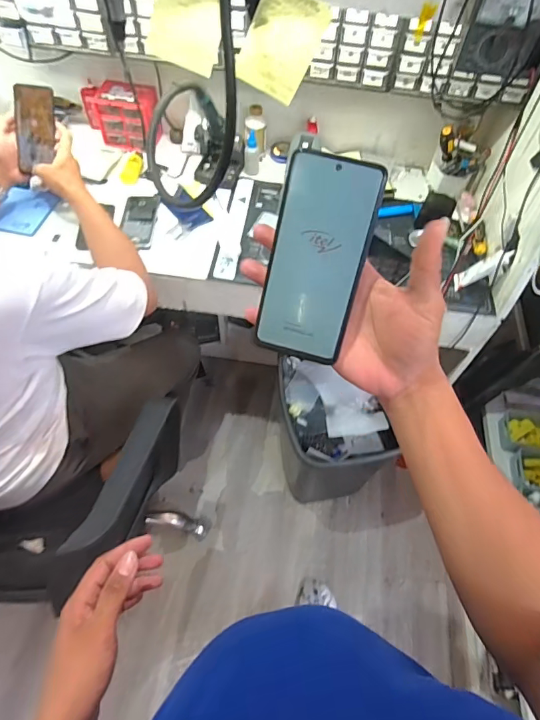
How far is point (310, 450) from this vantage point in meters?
1.074

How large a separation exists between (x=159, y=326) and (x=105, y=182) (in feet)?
2.169

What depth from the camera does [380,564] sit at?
1.374 metres

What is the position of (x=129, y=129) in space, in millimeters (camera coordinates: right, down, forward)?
(-349, -575, 1090)

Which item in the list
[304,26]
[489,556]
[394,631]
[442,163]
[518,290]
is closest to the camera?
[489,556]

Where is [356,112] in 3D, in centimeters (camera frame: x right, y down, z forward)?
(22.1, -63.3, 109.5)

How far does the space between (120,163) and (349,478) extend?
1145mm

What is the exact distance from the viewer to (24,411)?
0.782 m

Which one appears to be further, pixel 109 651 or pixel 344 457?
pixel 344 457

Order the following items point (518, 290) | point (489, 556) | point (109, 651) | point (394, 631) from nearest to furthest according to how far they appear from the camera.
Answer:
point (489, 556), point (109, 651), point (518, 290), point (394, 631)

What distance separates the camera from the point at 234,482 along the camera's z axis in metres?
1.499

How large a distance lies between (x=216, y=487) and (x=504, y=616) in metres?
1.217

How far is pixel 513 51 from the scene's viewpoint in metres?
0.609

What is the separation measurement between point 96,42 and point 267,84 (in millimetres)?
445

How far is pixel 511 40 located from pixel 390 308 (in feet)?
1.799

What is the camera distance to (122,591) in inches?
16.15

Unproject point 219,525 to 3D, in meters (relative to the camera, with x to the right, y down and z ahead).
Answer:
(-0.156, 0.520, 1.426)

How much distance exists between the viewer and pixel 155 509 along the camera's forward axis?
1.420 m

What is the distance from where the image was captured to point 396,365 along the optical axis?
0.368 meters

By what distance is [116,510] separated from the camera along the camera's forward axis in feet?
2.494

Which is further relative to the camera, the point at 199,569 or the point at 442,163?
the point at 199,569

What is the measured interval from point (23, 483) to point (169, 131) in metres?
0.899

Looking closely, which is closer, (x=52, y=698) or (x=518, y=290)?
(x=52, y=698)
